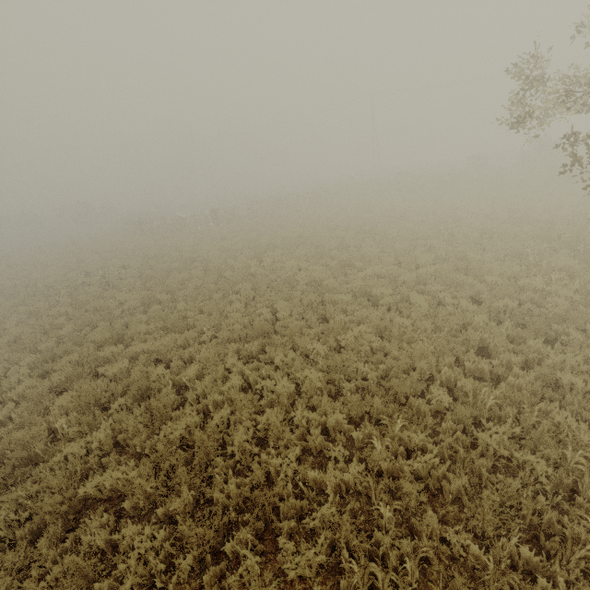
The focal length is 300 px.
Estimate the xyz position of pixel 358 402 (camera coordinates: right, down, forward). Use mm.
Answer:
(1271, 2162, 5938)

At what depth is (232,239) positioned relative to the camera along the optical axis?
805 inches

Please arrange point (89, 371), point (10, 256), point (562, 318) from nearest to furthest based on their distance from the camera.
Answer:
point (562, 318) → point (89, 371) → point (10, 256)

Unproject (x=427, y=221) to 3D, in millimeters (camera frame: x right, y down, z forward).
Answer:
(7862, -4355, 17531)

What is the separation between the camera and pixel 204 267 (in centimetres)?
1609

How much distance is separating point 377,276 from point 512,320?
17.4 ft

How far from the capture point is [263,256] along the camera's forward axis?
53.0 feet

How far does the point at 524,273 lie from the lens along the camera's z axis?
979 centimetres

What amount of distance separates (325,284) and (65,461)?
884cm

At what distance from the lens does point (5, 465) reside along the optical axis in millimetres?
6312

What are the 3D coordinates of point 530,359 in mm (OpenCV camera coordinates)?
(5293, 1460, 6629)

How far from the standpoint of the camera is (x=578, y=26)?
8.60m

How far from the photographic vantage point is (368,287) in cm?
1030

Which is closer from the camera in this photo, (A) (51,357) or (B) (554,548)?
(B) (554,548)

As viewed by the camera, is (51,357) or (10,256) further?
(10,256)

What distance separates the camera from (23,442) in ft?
20.3

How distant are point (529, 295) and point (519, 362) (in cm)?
330

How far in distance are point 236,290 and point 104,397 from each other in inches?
242

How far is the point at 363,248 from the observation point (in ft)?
46.5

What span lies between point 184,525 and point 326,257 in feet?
39.0

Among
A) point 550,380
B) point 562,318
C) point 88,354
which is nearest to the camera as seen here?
point 550,380

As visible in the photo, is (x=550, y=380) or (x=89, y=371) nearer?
(x=550, y=380)

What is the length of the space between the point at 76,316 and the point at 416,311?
1338 cm
